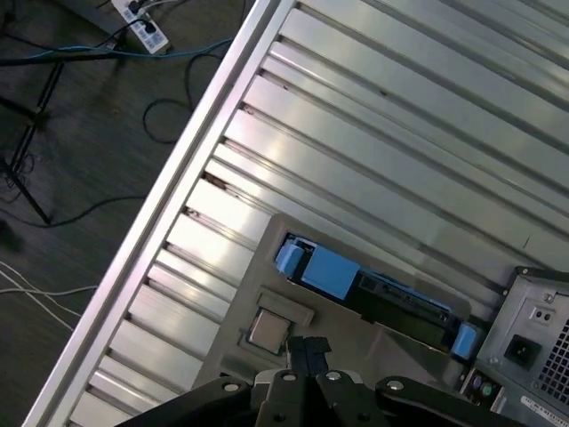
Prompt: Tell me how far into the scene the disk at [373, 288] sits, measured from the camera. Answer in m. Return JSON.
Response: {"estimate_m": 0.197}

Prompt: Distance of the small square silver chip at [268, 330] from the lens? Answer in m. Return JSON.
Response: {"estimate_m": 0.332}

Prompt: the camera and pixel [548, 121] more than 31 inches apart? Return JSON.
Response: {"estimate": false}

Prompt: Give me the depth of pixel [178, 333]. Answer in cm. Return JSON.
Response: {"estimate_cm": 34.9}

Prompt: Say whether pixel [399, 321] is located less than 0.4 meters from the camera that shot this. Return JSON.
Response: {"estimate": true}

